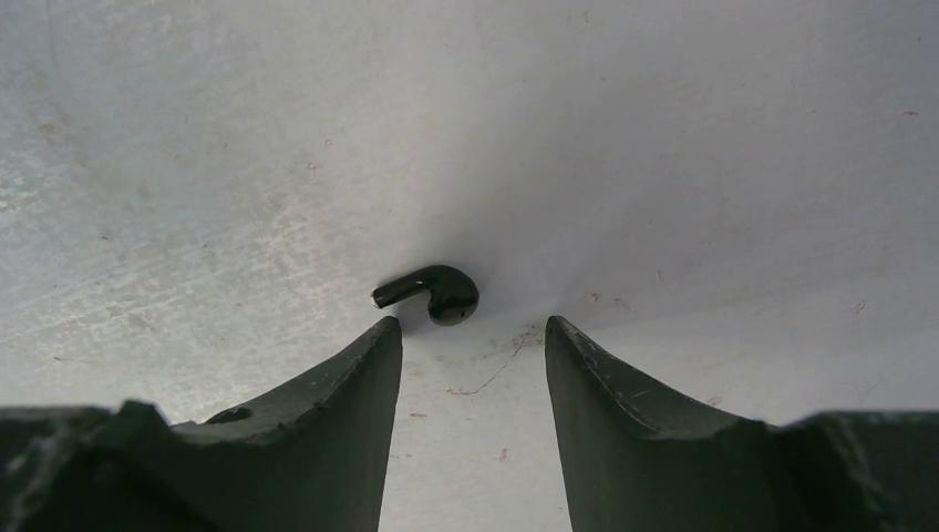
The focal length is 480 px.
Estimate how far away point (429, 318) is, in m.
0.150
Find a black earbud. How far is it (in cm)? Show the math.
Location: (441, 279)
Opposite edges: (392, 281), (477, 304)
Size in the image = √((477 - 392)² + (304 - 281)²) = 88 px
Actual size ≈ 2.7 cm
Distance from the camera = focal length × actual size / size in the image = 480 × 2.7 / 88 = 14.7 cm
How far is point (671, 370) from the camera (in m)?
0.159
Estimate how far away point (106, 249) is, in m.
0.140
